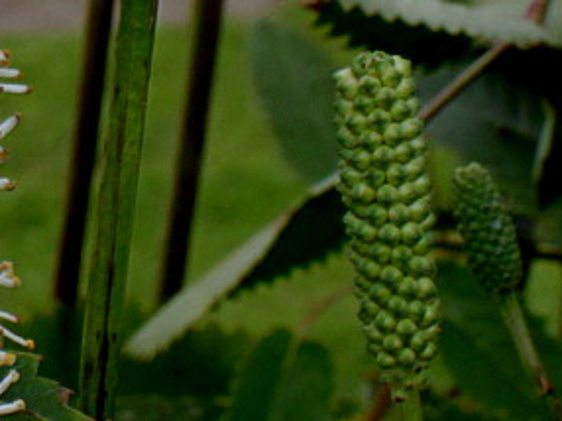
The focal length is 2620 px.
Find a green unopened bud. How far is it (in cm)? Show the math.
Location: (388, 217)
Edges: (372, 52), (407, 390)
Apparent size = √((407 - 372)² + (390 - 52)²) = 340 px
True size ≈ 2.8 cm
Distance from the camera = focal length · true size / apparent size = 2620 · 2.8 / 340 = 21.6 cm
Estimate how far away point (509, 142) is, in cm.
32.0
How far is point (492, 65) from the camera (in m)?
0.310
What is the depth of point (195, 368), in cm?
32.6
